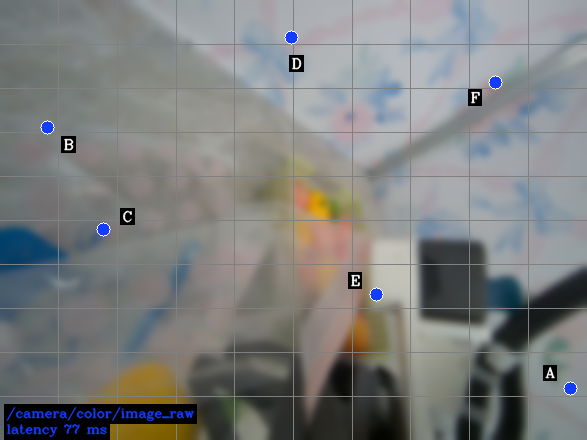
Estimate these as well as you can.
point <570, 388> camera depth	44.5 cm
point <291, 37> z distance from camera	48.5 cm
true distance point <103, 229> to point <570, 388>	81.4 cm
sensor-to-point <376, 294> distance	10.1 cm
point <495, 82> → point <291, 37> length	54.6 cm
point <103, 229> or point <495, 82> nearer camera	point <103, 229>
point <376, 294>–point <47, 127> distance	33.7 cm
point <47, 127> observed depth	25.9 cm
